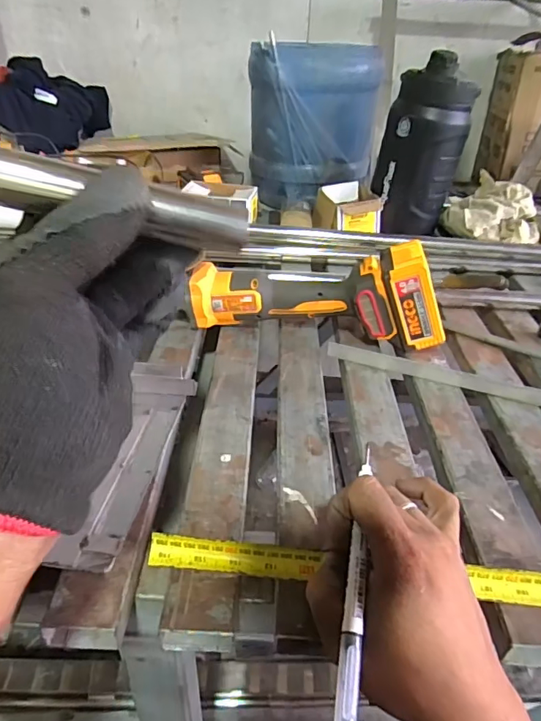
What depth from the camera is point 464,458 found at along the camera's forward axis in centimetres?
45.0

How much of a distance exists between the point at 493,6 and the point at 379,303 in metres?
1.06

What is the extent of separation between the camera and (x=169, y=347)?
23.10 inches

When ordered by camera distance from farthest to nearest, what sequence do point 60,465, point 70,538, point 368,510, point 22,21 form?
point 22,21, point 70,538, point 368,510, point 60,465

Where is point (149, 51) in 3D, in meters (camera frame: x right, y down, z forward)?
(-0.299, -0.760, 1.198)

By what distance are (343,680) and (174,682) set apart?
25.3 centimetres

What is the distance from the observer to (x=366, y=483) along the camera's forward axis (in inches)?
11.70

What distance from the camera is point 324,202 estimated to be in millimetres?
870

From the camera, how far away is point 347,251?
0.82 metres

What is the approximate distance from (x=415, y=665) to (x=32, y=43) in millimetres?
1442

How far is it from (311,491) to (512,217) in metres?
0.71

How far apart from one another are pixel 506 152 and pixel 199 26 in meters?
0.79

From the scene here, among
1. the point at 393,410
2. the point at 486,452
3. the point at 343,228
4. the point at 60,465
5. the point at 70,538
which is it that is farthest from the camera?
the point at 343,228

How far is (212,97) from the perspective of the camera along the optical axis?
1.26m

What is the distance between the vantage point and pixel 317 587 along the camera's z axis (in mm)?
316

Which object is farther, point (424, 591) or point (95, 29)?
point (95, 29)

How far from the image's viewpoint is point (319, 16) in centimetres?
117.5

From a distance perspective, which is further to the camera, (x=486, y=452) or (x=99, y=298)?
(x=486, y=452)

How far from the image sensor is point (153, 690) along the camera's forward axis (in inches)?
17.43

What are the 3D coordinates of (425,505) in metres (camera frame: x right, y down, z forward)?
(0.112, 0.105, 0.351)

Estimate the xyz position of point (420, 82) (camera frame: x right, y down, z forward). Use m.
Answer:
(0.241, -0.446, 0.781)

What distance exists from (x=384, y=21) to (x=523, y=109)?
1.183 ft

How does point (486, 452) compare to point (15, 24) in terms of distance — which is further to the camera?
point (15, 24)
